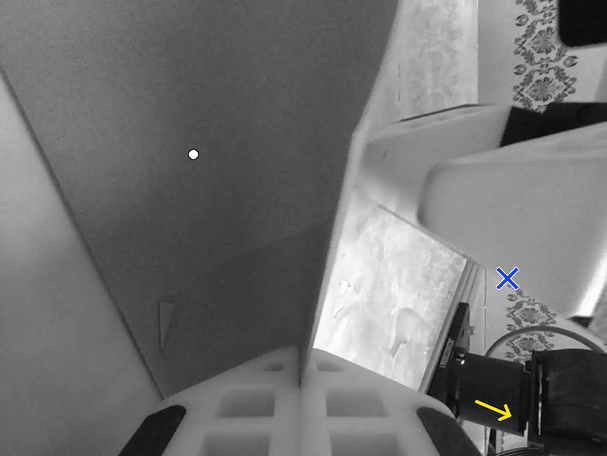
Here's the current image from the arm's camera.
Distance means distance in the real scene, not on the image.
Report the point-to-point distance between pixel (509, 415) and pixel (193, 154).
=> 355 mm or so.
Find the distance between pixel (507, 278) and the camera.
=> 79 mm, roughly.
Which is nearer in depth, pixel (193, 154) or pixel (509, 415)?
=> The closer one is pixel (193, 154).
